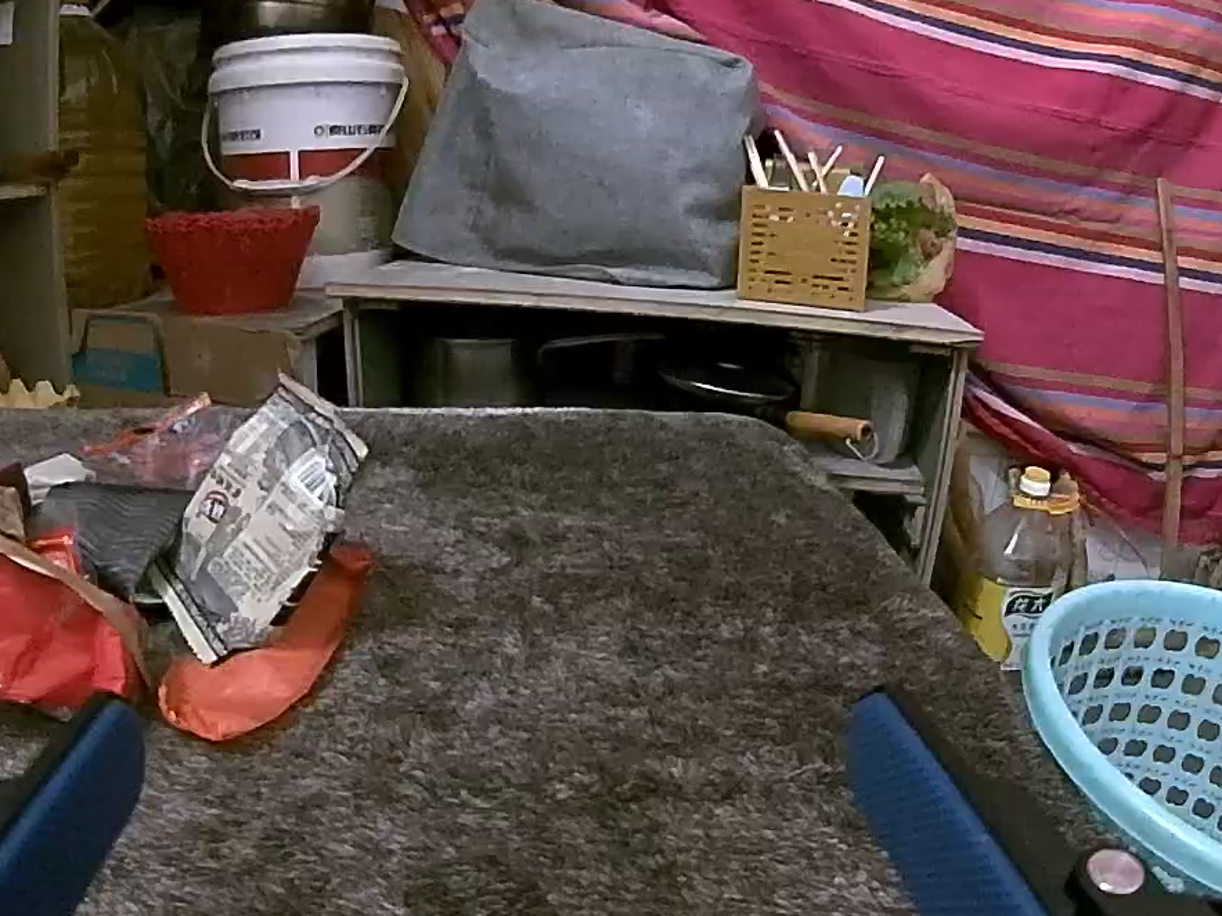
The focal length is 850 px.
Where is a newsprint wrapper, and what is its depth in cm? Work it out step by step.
Pixel: (262, 515)
Endpoints: (184, 638), (331, 407)
Size in pixels = √((331 - 184)² + (638 - 407)²) = 274 px
Real size ≈ 12.4 cm
Depth = focal length · real size / size in pixels = 850 · 12.4 / 274 = 38.5 cm
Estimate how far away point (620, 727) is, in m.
0.303
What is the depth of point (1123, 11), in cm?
97.3
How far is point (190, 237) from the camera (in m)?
0.970
